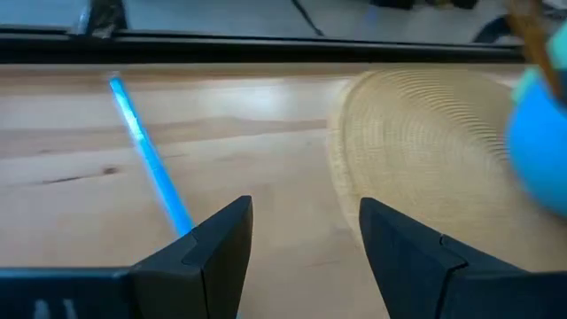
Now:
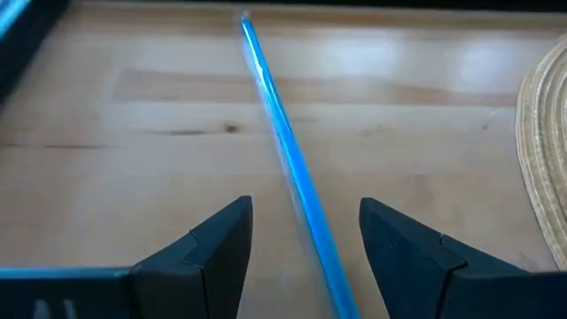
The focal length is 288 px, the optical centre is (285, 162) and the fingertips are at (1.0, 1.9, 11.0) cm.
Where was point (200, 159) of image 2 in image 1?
[82, 199]
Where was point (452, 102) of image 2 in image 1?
[285, 129]
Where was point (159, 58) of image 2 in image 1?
[31, 116]
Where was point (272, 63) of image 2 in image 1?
[141, 113]
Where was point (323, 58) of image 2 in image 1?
[185, 105]
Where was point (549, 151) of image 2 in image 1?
[345, 155]
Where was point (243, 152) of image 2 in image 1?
[121, 189]
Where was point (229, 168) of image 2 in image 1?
[109, 204]
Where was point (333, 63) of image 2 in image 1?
[193, 108]
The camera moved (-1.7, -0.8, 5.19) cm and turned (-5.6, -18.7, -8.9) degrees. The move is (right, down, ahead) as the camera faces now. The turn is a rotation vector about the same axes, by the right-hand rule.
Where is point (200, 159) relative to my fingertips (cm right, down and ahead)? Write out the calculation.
In image 1: (82, 199)
Lens distortion: small
Without the rotation = (82, 199) rotated by (5.6, 18.7, 8.9) degrees = (199, 147)
Disparity in y = 147 - 159 = -12 px
Pixels from centre = 147 - 162 = -15 px
Depth = (focal length × move down - pixels from centre × move ahead) / disparity = (288 × (-0.8) - (-15) × 5.19) / (-12) = (-230.4 - (-77.85)) / (-12) = -152.55 / (-12) = 12.7 cm
Right of the camera = (x - centre x) × depth / focal length = (200 - 285) × 12.7 / 288 = -3.7 cm
Down from the camera = (y - centre y) × depth / focal length = (159 - 162) × 12.7 / 288 = -0.1 cm
Offset = (right, down, depth) - fingertips = (-3.7, -0.1, 12.7) - (1.0, 1.9, 11.0) = (-4.7, -2.0, 1.7) cm
Would closing now pinch that exact spot? no
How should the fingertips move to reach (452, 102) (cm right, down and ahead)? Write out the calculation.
In image 1: (285, 129)
Lens distortion: small
Without the rotation = (285, 129) rotated by (5.6, 18.7, 8.9) degrees = (391, 105)
Disparity in x = 391 - 452 = -61 px
Pixels from centre = 391 - 285 = 106 px
Depth = (focal length × move right - pixels from centre × move ahead) / disparity = (288 × (-1.7) - 106 × 5.19) / (-61) = (-489.6 - 550.14) / (-61) = -1039.74 / (-61) = 17.0 cm
Right of the camera = (x - centre x) × depth / focal length = (452 - 285) × 17.0 / 288 = 9.9 cm
Down from the camera = (y - centre y) × depth / focal length = (102 - 162) × 17.0 / 288 = -3.5 cm
Offset = (right, down, depth) - fingertips = (9.9, -3.5, 17.0) - (1.0, 1.9, 11.0) = (8.9, -5.4, 6.0) cm
Would closing now pinch that exact spot? no
